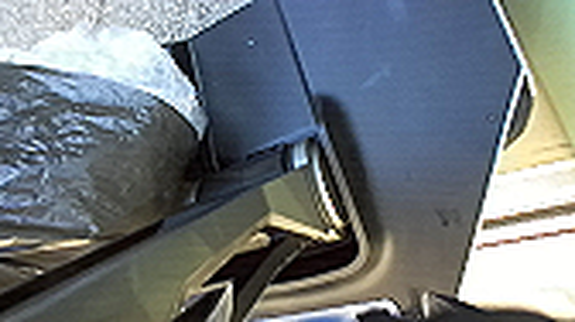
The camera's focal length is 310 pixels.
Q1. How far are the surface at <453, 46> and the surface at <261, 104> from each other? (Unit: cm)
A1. ~26 cm.

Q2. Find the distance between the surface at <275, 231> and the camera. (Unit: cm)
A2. ~28 cm.

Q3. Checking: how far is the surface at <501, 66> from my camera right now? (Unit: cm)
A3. ~33 cm.

